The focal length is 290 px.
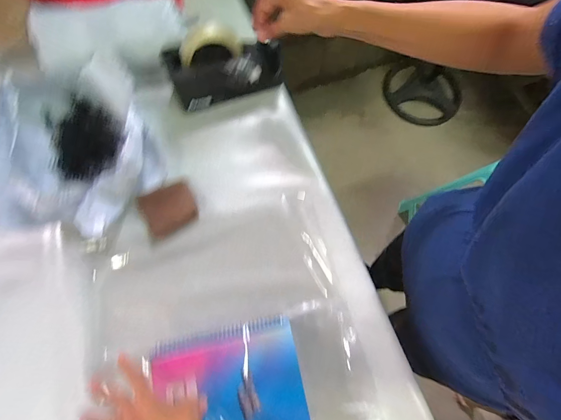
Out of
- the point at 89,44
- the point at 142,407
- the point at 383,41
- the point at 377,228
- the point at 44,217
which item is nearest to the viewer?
the point at 142,407

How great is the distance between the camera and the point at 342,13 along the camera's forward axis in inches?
14.56

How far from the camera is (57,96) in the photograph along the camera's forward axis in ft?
1.719

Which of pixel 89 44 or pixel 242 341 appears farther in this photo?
pixel 89 44

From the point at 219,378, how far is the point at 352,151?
1.391m

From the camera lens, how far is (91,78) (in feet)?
1.720

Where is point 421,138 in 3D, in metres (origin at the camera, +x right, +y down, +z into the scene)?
(0.772, -0.392, 1.569)

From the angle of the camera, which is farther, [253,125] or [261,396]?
[253,125]

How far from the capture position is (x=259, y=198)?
1.731ft

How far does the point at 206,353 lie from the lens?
1.298 feet

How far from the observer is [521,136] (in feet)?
0.840

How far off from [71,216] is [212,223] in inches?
8.74

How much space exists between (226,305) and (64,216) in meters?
0.294

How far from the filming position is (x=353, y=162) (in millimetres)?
1566

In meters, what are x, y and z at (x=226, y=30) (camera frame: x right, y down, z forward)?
(-0.088, -0.293, 0.473)

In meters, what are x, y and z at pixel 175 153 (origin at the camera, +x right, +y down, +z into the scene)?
(-0.185, -0.100, 0.514)

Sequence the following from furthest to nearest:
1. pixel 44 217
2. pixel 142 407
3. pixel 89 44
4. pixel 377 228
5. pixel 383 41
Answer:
pixel 377 228
pixel 89 44
pixel 44 217
pixel 383 41
pixel 142 407

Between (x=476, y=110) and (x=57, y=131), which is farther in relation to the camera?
(x=476, y=110)

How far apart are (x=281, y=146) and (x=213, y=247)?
227 mm

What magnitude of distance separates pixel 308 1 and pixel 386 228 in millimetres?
1235

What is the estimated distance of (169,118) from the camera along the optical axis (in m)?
0.528

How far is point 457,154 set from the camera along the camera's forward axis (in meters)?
1.550

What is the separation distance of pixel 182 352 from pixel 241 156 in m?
0.334
